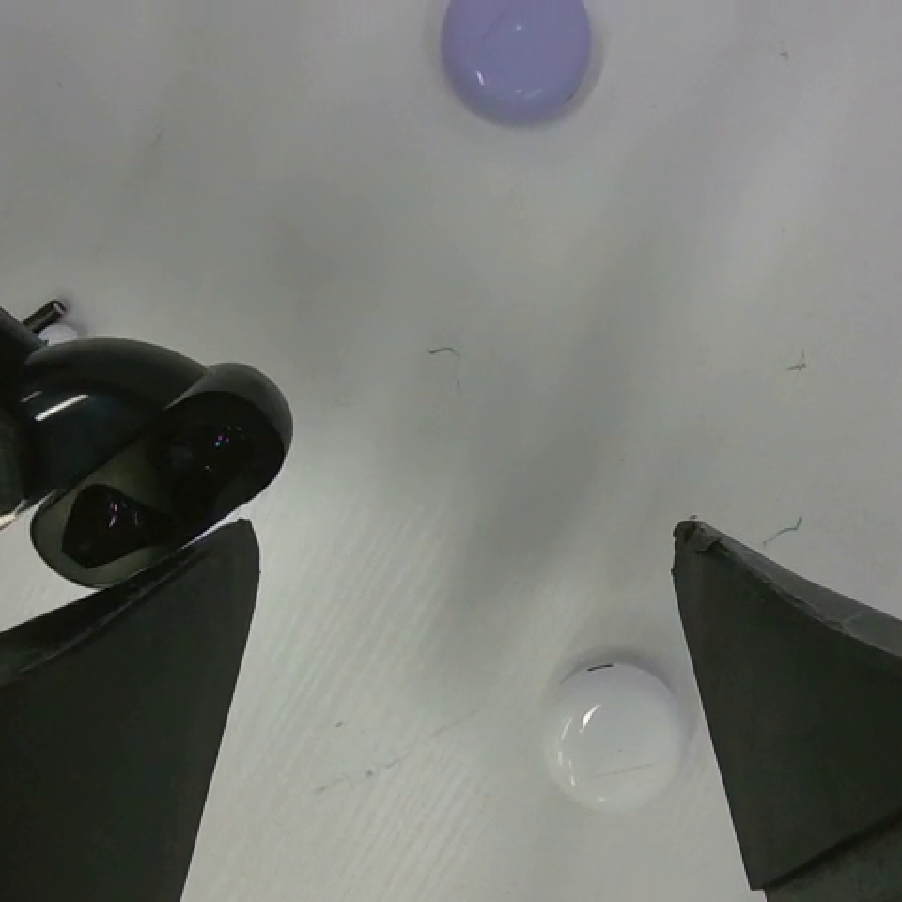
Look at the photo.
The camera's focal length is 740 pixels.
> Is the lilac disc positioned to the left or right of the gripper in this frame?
right
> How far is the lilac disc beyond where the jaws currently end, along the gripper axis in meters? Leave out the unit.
0.163
